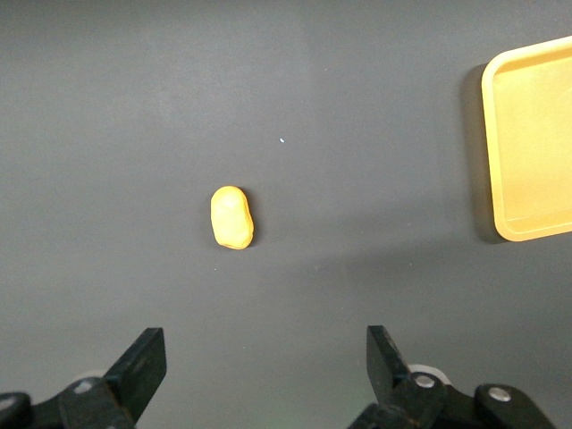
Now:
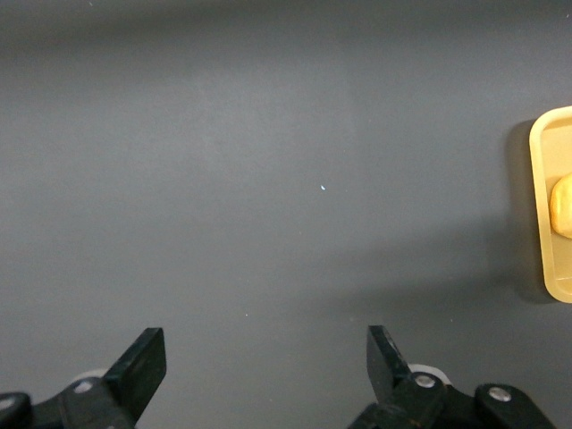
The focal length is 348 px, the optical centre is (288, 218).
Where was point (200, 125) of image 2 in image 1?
[153, 80]
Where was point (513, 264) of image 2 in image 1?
[467, 208]
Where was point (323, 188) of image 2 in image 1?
[282, 140]
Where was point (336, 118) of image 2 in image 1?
[292, 68]
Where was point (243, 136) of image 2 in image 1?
[198, 90]
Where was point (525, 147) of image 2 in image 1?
[479, 92]
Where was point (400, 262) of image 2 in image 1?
[361, 211]
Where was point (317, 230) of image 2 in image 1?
[278, 183]
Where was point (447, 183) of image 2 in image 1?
[404, 131]
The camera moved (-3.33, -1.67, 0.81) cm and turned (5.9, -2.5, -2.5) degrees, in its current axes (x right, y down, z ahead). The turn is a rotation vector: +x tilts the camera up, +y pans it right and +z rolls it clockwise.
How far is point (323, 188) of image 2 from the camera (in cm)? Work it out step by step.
Same point in image 1: (282, 140)
Lens distortion: small
Without the rotation = (282, 140) rotated by (-5.9, 2.5, 2.5) degrees = (300, 177)
Parallax in x = 300 - 323 = -23 px
Pixels from centre = 300 - 288 = 12 px
Depth = (focal length * move right - pixels from centre * move ahead) / parallax = (348 * (-3.33) - 12 * 0.81) / (-23) = (-1158.84 - 9.72) / (-23) = -1168.56 / (-23) = 50.8 cm
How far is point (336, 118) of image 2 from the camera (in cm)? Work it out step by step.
Same point in image 1: (292, 68)
Lens distortion: small
Without the rotation = (292, 68) rotated by (-5.9, 2.5, 2.5) degrees = (312, 109)
Parallax in x = 312 - 336 = -24 px
Pixels from centre = 312 - 288 = 24 px
Depth = (focal length * move right - pixels from centre * move ahead) / parallax = (348 * (-3.33) - 24 * 0.81) / (-24) = (-1158.84 - 19.44) / (-24) = -1178.28 / (-24) = 49.1 cm
